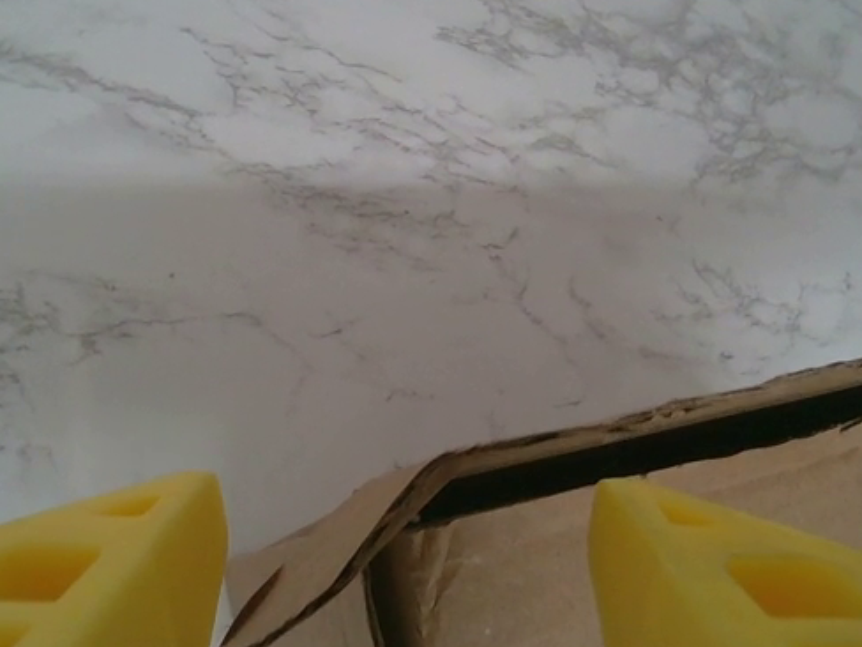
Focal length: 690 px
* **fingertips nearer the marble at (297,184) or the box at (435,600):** box
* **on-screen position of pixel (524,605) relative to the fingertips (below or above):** below
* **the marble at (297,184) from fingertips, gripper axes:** 5.9 cm to the left, then 5.1 cm down, then 26.1 cm forward
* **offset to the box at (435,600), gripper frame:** 0.5 cm to the right, then 5.6 cm down, then 2.8 cm forward
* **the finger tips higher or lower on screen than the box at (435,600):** higher
